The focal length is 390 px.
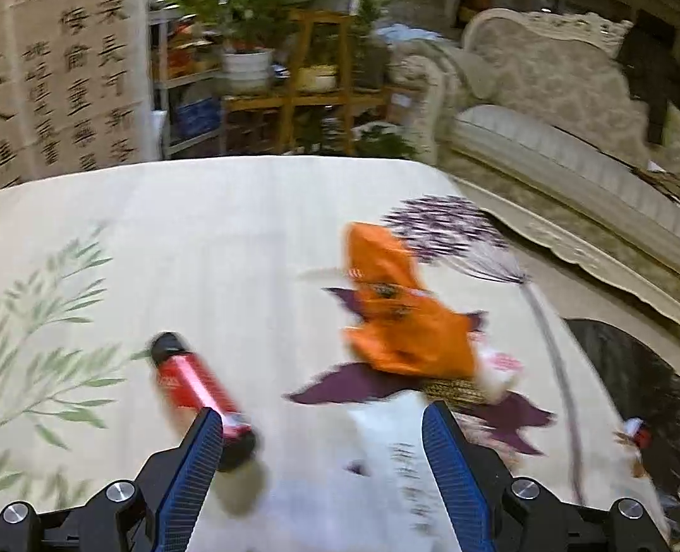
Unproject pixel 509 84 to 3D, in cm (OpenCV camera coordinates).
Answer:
(87.6, -101.2, 170.2)

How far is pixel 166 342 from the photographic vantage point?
16.7 cm

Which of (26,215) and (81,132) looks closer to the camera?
(26,215)

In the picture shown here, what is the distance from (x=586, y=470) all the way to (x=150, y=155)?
111.5cm

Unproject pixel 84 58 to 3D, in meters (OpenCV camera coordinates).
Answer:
(-0.571, -0.524, 0.644)

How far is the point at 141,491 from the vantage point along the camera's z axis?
0.222ft

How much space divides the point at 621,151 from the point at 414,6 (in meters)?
2.406

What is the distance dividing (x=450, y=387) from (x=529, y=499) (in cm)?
10.6

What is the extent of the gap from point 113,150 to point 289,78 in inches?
21.29

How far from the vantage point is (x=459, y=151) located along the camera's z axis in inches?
57.83

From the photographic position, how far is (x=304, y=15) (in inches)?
36.07

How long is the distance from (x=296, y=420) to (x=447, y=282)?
14.2 centimetres

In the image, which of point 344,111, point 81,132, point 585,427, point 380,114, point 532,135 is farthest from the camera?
point 380,114

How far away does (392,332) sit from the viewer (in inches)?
7.05

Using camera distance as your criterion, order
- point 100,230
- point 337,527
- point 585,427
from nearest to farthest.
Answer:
point 337,527, point 585,427, point 100,230

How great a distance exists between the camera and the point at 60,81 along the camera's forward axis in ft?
2.036

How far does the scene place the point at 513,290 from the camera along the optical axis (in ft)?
0.840

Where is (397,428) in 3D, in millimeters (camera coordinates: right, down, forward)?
(25, 63, 152)

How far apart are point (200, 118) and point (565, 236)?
4.788 ft

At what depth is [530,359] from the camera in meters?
0.208

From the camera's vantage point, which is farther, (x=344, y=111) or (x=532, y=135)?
(x=532, y=135)

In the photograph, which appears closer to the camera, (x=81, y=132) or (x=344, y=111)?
(x=81, y=132)

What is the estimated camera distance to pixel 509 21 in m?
1.631
